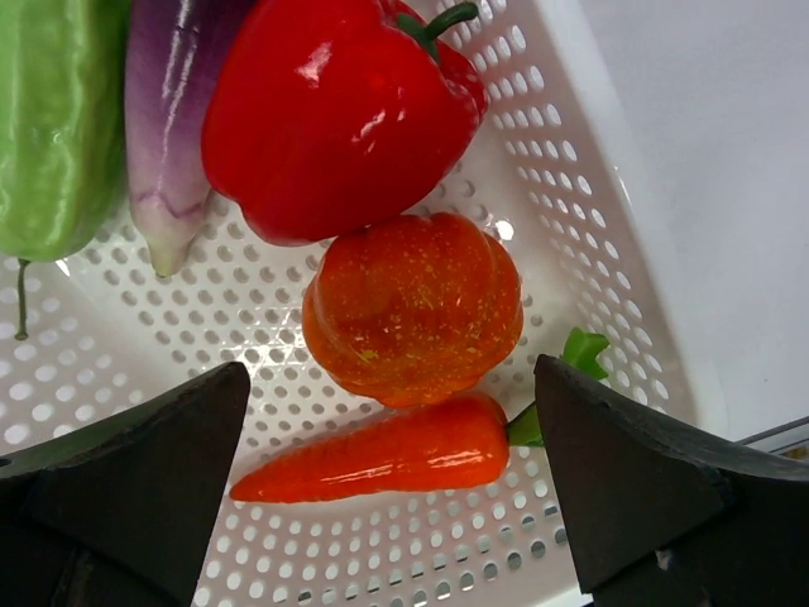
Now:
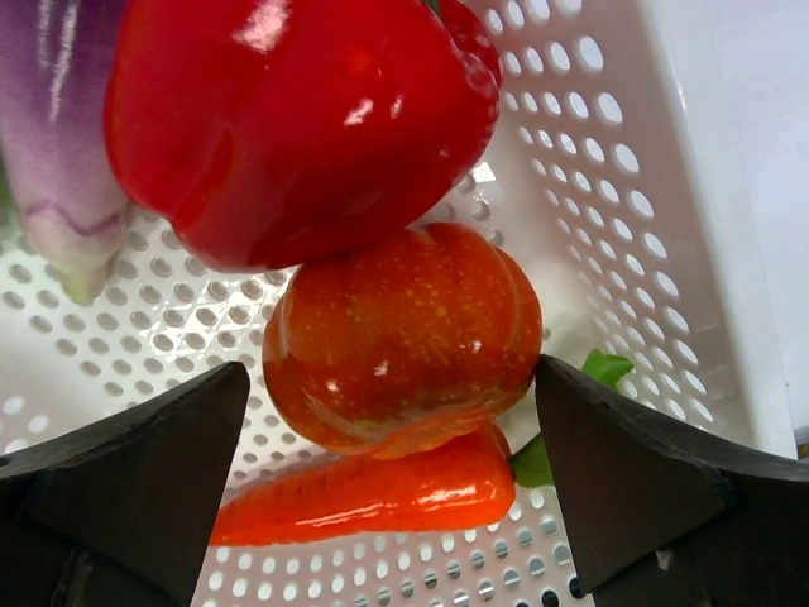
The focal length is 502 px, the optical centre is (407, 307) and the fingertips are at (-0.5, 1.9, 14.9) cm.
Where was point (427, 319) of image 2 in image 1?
[417, 272]
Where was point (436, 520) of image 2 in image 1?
[441, 479]
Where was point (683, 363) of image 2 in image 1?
[644, 348]
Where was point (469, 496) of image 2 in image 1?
[469, 456]
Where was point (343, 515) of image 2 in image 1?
[362, 473]
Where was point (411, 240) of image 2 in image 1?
[414, 220]
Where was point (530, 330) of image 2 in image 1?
[505, 294]
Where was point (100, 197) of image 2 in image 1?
[191, 188]
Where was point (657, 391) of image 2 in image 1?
[628, 382]
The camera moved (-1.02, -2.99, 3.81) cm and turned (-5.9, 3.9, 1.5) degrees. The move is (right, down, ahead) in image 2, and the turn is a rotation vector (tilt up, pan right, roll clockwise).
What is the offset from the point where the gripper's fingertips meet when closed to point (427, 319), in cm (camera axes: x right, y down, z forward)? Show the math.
Match in image 1: (417, 272)
Lens distortion: small
Corrected for the turn = (417, 272) rotated by (5.9, -3.9, -1.5) degrees = (381, 220)
Shift in y = 220 − 319 = -99 px
Pixels from centre = 220 − 307 = -87 px
Depth = (focal length × move down − pixels from centre × move ahead) / shift = (502 × (-2.99) − (-87) × 3.81) / (-99) = (-1500.98 − (-331.47)) / (-99) = -1169.51 / (-99) = 11.8 cm
Right of the camera = (x − centre x) × depth / focal length = (427 − 407) × 11.8 / 502 = 0.5 cm
Down from the camera = (y − centre y) × depth / focal length = (319 − 307) × 11.8 / 502 = 0.3 cm
Offset = (right, down, depth) − fingertips = (0.5, 0.3, 11.8) − (-0.5, 1.9, 14.9) = (1.0, -1.6, -3.1) cm
Between the fingers? no
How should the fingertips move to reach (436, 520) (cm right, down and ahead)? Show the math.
Match in image 1: (441, 479)
Lens distortion: small
Corrected for the turn = (441, 479) rotated by (5.9, -3.9, -1.5) degrees = (410, 422)
Shift in y = 422 − 520 = -98 px
Pixels from centre = 422 − 307 = 115 px
Depth = (focal length × move down − pixels from centre × move ahead) / shift = (502 × (-2.99) − 115 × 3.81) / (-98) = (-1500.98 − 438.15) / (-98) = -1939.13 / (-98) = 19.8 cm
Right of the camera = (x − centre x) × depth / focal length = (436 − 407) × 19.8 / 502 = 1.1 cm
Down from the camera = (y − centre y) × depth / focal length = (520 − 307) × 19.8 / 502 = 8.4 cm
Offset = (right, down, depth) − fingertips = (1.1, 8.4, 19.8) − (-0.5, 1.9, 14.9) = (1.6, 6.5, 4.9) cm
Between the fingers? no
